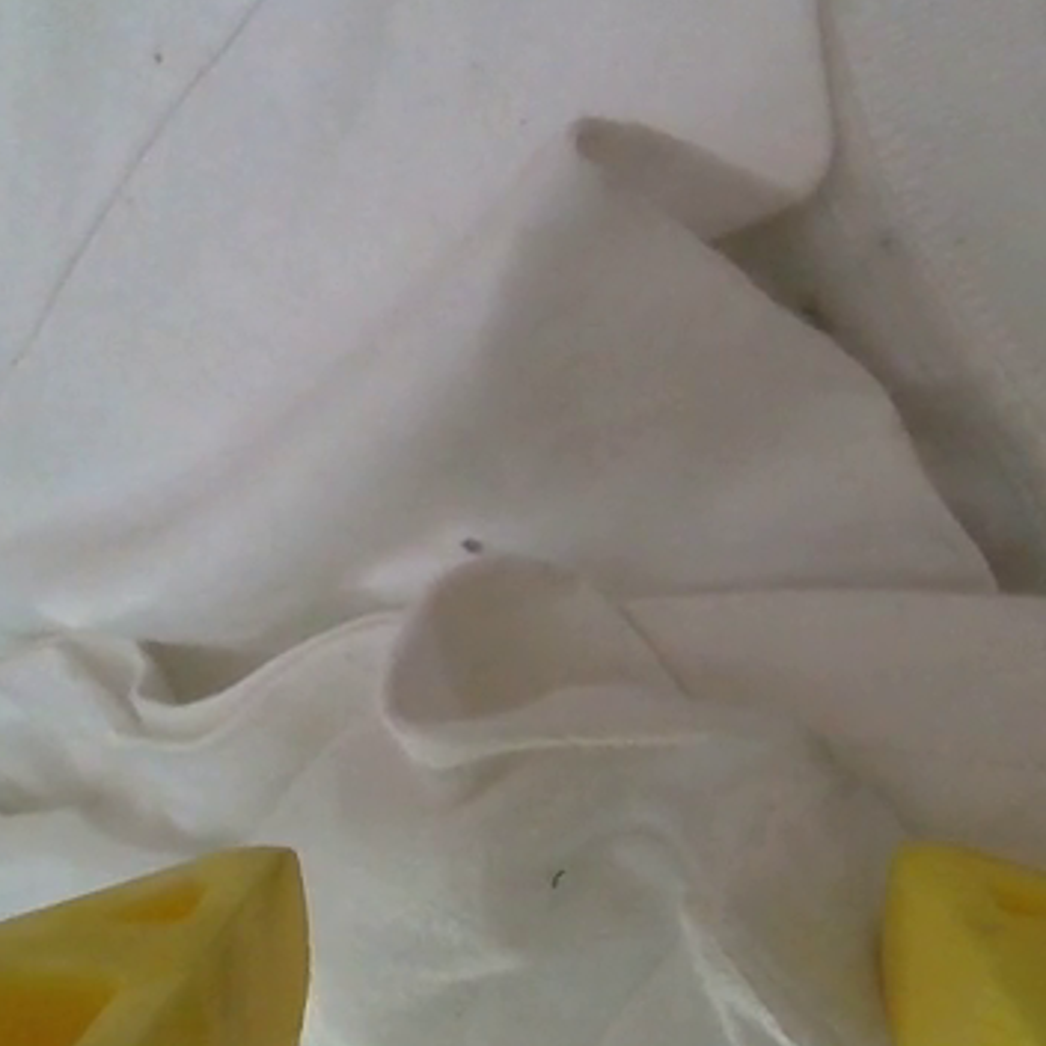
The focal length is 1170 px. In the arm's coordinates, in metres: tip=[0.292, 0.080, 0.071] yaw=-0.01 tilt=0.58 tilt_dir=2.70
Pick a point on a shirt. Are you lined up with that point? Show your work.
Shirt: at (372, 206)
Spot straight below the gripper: (664, 829)
Offset right in the picture ~ -0.061 m
Offset up in the picture ~ 0.054 m
Picture right, in the arm's axes = (cos(yaw), sin(yaw)) = (cos(-0.01), sin(-0.01)) = (1.000, -0.010)
Picture up, in the arm's axes = (-sin(yaw), cos(yaw)) = (0.010, 1.000)
Move = offset right * picture right + offset up * picture up = -0.061 * (1.000, -0.010) + 0.054 * (0.010, 1.000) = (-0.060, 0.055) m
Target = tip + move = (0.292, 0.080) + (-0.060, 0.055) = (0.232, 0.135) m
Distance to move = sqrt((-0.060)**2 + 0.055**2) = 0.081 m
Lined up (within 0.02 m)? 0.081 >= 0.02, so no
